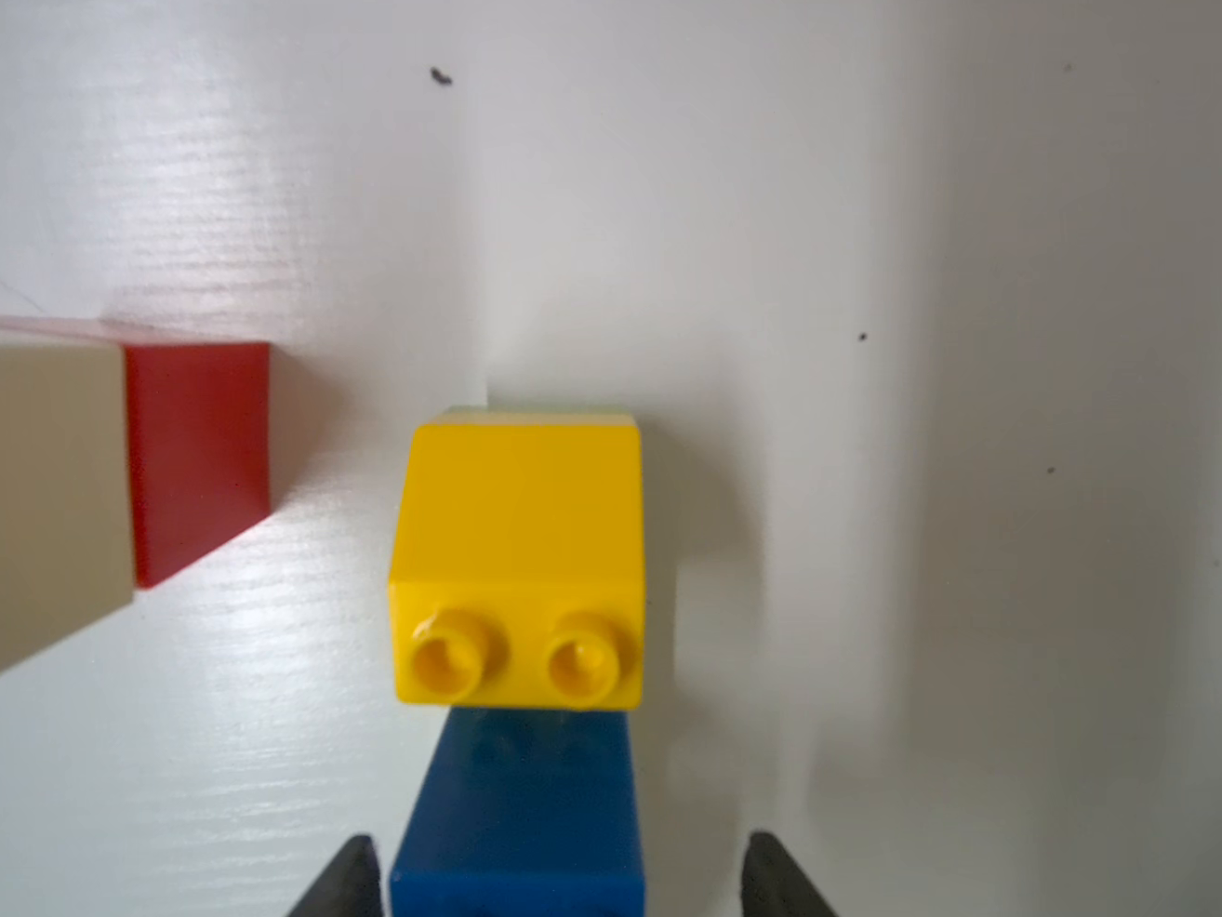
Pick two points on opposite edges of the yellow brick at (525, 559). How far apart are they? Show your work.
Actual span ≈ 3.2 cm
Edges: (393, 556), (643, 563)
Span in the image = √((643 − 393)² + (563 − 556)²) = 250 px
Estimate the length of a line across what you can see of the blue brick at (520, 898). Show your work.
Actual span ≈ 2.9 cm
Edges: (391, 898), (644, 898)
Span in the image = 644 − 391 = 253 px
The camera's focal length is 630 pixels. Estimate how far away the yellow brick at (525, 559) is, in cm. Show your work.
Depth = focal length × actual span / span in the image = 630 × 3.2 / 250 = 8.1 cm
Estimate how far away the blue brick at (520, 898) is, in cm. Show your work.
Depth = focal length × actual span / span in the image = 630 × 2.9 / 253 = 7.2 cm
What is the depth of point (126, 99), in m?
0.102
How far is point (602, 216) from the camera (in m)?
0.108
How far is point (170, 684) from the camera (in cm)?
13.0
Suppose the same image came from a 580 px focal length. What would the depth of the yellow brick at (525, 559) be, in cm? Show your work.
Depth = focal length × actual span / span in the image = 580 × 3.2 / 250 = 7.4 cm
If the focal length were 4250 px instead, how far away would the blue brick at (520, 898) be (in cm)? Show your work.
Depth = focal length × actual span / span in the image = 4250 × 2.9 / 253 = 48.7 cm
